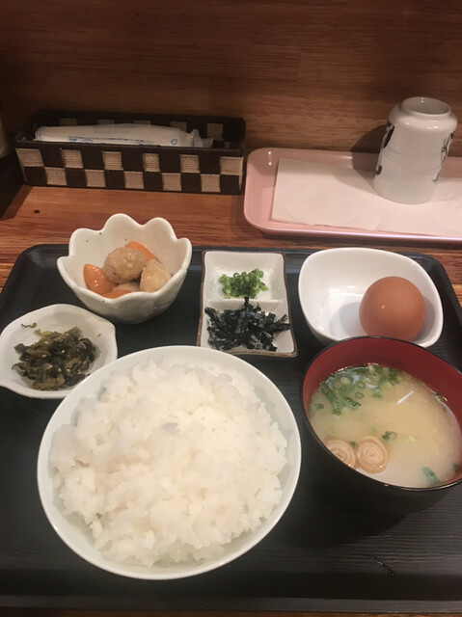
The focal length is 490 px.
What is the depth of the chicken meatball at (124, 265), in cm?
40.0
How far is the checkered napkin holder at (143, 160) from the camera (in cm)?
54.6
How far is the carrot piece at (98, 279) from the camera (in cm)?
40.1
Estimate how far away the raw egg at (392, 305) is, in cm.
37.5
